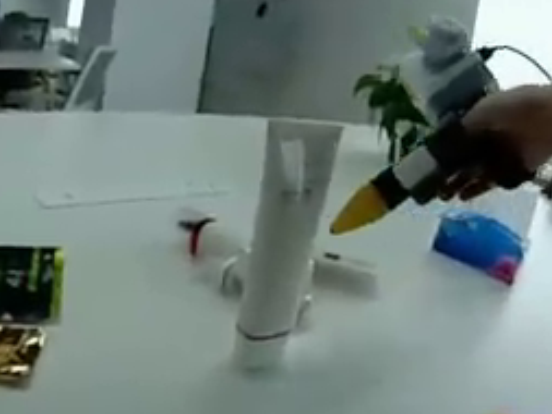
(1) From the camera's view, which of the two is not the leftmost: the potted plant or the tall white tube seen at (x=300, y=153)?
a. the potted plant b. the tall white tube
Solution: a
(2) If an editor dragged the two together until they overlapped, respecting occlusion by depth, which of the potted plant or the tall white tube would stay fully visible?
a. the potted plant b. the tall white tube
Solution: b
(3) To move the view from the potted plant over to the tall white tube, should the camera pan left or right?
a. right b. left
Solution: b
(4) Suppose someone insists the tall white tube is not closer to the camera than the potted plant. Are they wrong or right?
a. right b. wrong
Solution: b
